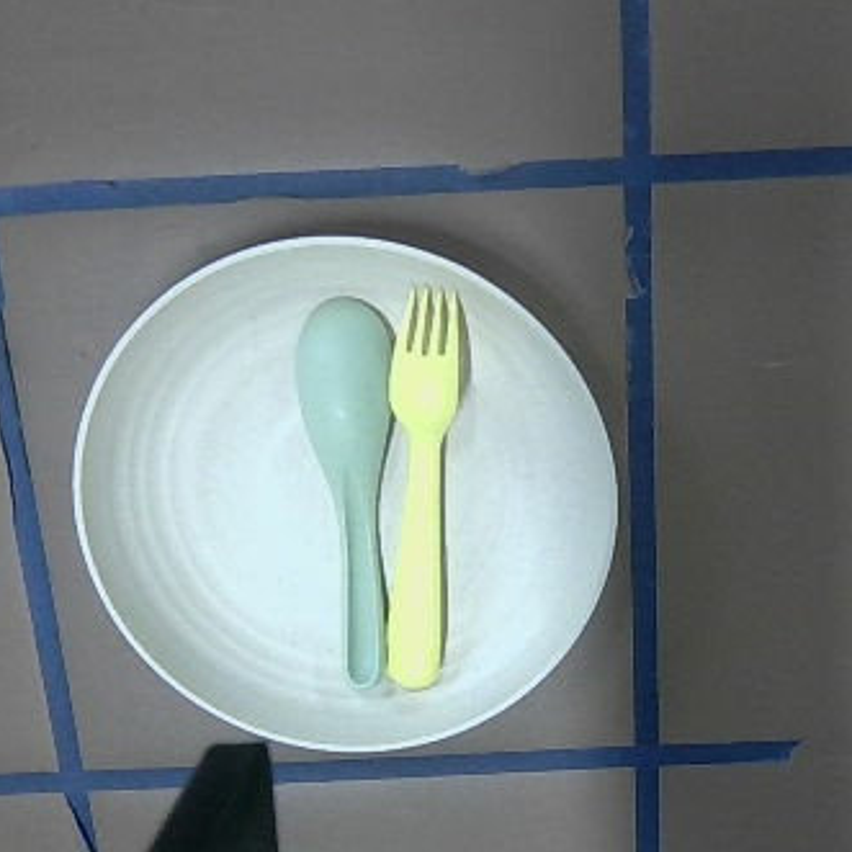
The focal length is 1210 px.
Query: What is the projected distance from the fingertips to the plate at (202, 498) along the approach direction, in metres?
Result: The along-axis distance from the fingertips to the plate at (202, 498) works out to 0.303 metres.
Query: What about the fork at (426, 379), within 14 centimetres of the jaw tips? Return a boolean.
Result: False
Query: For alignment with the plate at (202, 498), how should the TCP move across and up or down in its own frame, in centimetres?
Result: The in-plane displacement from the gripper axis to the plate at (202, 498) amounts to 15.2 centimetres to the left and 3.2 centimetres down.
